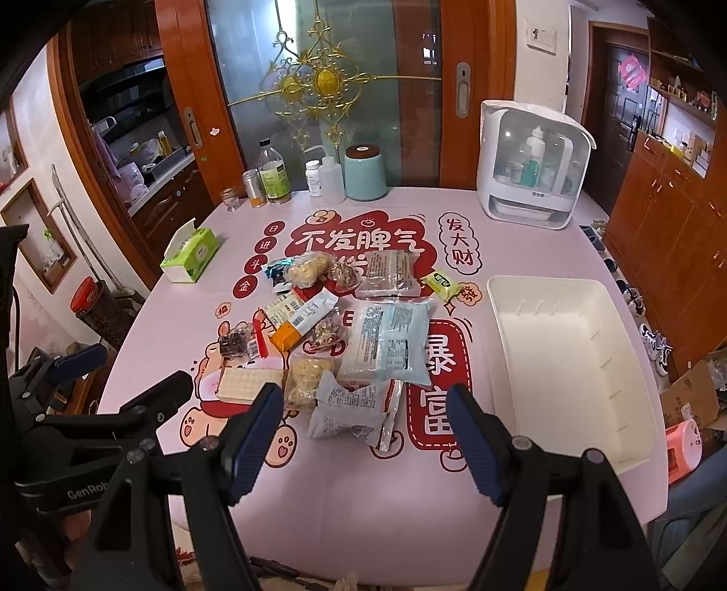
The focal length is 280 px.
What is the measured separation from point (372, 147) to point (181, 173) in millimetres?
1413

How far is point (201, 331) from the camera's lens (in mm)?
461

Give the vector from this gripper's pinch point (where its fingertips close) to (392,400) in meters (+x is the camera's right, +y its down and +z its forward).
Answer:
(0.035, 0.076, 0.212)

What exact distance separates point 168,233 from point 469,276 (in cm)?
159.0

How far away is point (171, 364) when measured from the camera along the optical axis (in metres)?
0.419

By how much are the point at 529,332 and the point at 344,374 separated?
303 millimetres

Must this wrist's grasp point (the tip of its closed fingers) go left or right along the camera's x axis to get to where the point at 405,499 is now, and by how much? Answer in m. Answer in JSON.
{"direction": "right", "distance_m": 0.049}

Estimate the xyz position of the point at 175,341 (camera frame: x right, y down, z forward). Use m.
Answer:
(-0.370, 0.056, 0.450)

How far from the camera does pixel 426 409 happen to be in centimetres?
34.8

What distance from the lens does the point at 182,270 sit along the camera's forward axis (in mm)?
513

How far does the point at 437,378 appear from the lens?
14.74 inches

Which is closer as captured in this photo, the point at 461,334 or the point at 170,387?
the point at 170,387

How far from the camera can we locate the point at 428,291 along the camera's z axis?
1.552 feet

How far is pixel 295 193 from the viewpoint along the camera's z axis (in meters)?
0.754

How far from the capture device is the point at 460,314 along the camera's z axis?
0.438 metres

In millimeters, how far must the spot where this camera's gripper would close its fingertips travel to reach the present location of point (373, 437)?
221

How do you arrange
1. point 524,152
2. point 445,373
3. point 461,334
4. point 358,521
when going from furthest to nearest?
point 524,152 > point 461,334 > point 445,373 > point 358,521

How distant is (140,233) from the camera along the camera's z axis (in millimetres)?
1024

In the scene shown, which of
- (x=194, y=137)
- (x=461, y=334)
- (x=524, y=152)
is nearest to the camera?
(x=461, y=334)

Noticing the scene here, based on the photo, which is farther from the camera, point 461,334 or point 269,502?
point 461,334

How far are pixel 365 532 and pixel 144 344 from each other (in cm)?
54.4

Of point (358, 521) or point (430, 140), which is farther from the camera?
point (430, 140)

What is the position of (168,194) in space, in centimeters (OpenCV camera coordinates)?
(-114.3, -69.3, 121.7)

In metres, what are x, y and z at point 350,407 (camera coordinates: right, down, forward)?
(-0.016, 0.110, 0.310)

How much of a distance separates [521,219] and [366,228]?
0.381 m

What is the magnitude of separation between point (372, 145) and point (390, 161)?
0.119 meters

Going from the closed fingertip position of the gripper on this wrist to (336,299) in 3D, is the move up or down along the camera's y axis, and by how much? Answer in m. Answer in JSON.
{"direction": "up", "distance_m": 0.057}
